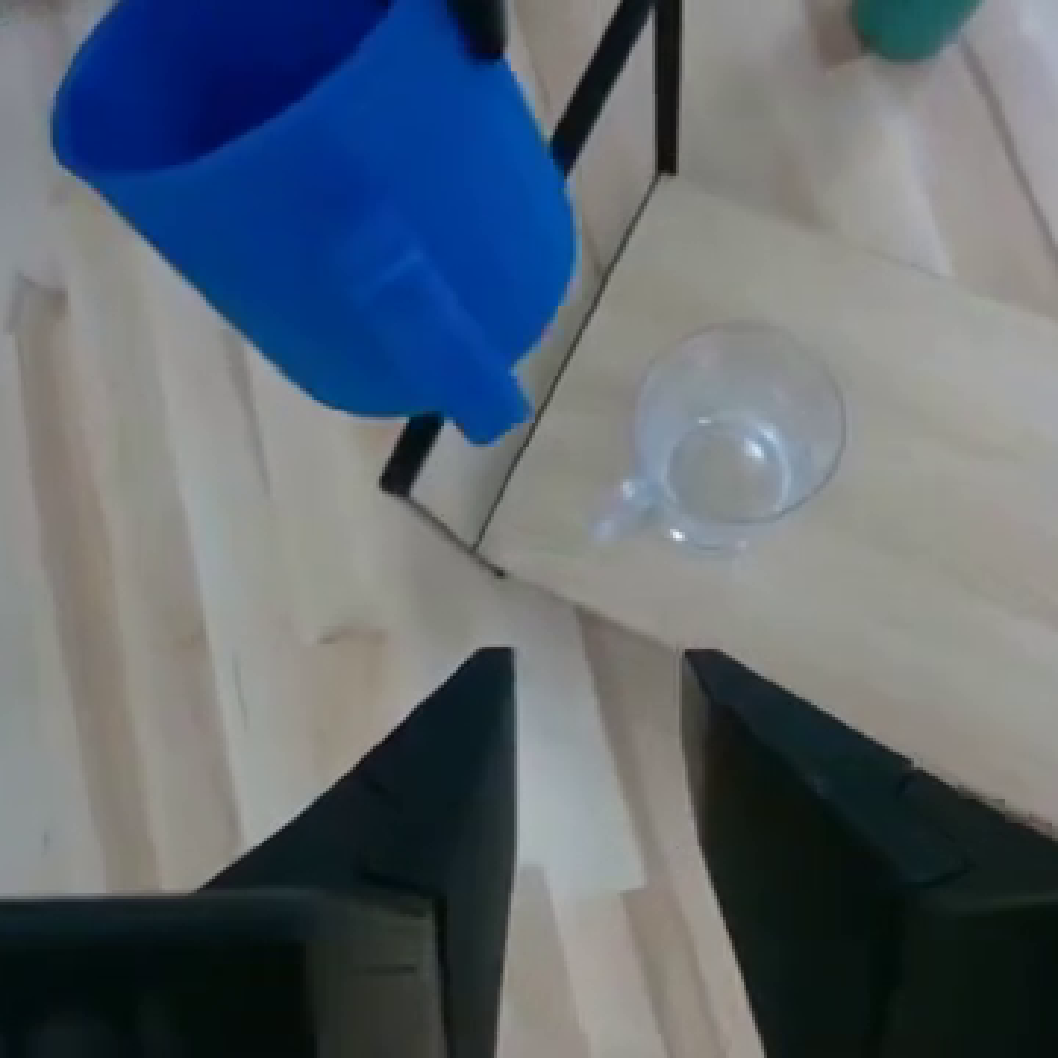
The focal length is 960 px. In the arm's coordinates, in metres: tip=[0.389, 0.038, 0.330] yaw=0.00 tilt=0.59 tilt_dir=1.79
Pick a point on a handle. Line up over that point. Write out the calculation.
Handle: at (433, 342)
Going straight down, the gripper lands at: (667, 723)
Gap right in the image ~ -0.036 m
Gap up in the image ~ 0.065 m
Image right, in the arm's axes = (cos(yaw), sin(yaw)) = (cos(0.00), sin(0.00)) = (1.000, 0.000)
Image up, in the arm's axes = (-sin(yaw), cos(yaw)) = (0.000, 1.000)
Move = gap right * image right + gap up * image up = -0.036 * (1.000, 0.000) + 0.065 * (0.000, 1.000) = (-0.036, 0.065) m
New position = tip + move = (0.389, 0.038) + (-0.036, 0.065) = (0.353, 0.103) m
Distance to move = sqrt((-0.036)**2 + 0.065**2) = 0.074 m
Lined up before the move (within 0.02 m)? 0.074 >= 0.02, so no
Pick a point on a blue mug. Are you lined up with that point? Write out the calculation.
Blue mug: at (295, 133)
Going straight down, the gripper lands at: (667, 723)
Gap right in the image ~ -0.052 m
Gap up in the image ~ 0.089 m
Image right, in the arm's axes = (cos(yaw), sin(yaw)) = (cos(0.00), sin(0.00)) = (1.000, 0.000)
Image up, in the arm's axes = (-sin(yaw), cos(yaw)) = (0.000, 1.000)
Move = gap right * image right + gap up * image up = -0.052 * (1.000, 0.000) + 0.089 * (0.000, 1.000) = (-0.052, 0.089) m
New position = tip + move = (0.389, 0.038) + (-0.052, 0.089) = (0.337, 0.127) m
Distance to move = sqrt((-0.052)**2 + 0.089**2) = 0.103 m
Lined up (within 0.02 m)? 0.103 >= 0.02, so no
